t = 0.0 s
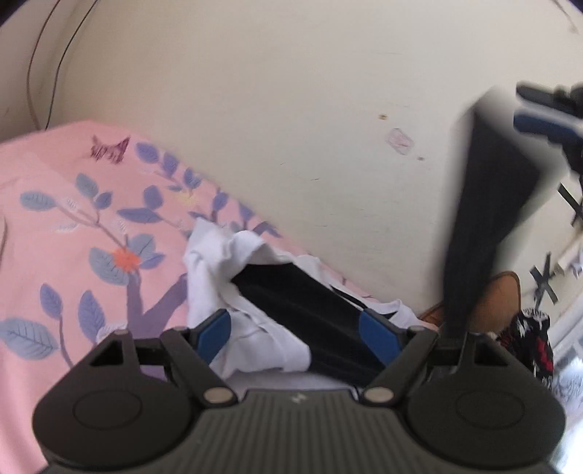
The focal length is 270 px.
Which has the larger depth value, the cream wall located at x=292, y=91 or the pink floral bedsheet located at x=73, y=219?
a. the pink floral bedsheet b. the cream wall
b. the cream wall
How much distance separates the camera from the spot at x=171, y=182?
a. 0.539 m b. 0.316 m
b. 0.316 m
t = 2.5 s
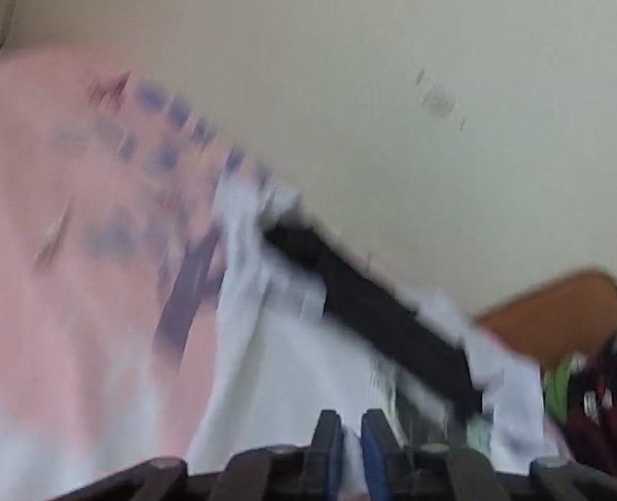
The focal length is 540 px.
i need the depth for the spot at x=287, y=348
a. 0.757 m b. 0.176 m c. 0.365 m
c. 0.365 m
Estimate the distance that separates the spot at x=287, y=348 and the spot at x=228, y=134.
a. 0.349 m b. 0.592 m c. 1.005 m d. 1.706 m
a. 0.349 m
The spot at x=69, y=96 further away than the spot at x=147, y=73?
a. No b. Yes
a. No
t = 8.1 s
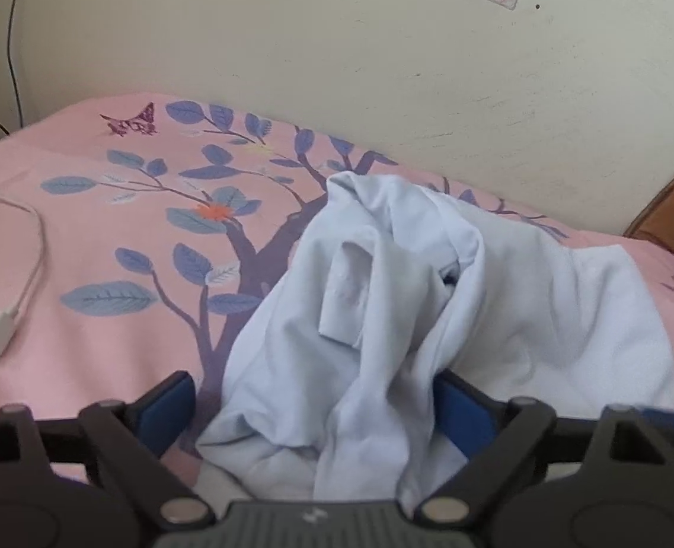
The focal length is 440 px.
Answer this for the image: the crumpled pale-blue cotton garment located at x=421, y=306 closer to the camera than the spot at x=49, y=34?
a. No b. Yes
b. Yes
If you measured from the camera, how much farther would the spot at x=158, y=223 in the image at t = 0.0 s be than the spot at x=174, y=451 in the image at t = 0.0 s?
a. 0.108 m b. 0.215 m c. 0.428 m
b. 0.215 m
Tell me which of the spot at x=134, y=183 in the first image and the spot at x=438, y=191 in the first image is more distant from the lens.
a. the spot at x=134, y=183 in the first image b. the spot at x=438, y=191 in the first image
b. the spot at x=438, y=191 in the first image
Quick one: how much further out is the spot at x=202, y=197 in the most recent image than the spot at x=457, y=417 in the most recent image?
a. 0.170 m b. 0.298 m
a. 0.170 m
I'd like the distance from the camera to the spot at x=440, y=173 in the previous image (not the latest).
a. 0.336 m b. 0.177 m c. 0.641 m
c. 0.641 m
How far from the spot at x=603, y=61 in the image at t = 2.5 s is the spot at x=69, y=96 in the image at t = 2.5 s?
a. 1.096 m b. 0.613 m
b. 0.613 m
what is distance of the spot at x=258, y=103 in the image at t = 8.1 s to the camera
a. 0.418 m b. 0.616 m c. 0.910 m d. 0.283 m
a. 0.418 m
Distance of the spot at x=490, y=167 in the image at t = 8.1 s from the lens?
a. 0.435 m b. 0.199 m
a. 0.435 m
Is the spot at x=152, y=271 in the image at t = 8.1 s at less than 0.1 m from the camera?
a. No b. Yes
a. No
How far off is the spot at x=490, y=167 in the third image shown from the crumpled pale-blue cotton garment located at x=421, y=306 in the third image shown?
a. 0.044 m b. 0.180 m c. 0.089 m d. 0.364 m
d. 0.364 m
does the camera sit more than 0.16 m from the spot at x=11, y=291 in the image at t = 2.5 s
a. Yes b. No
a. Yes
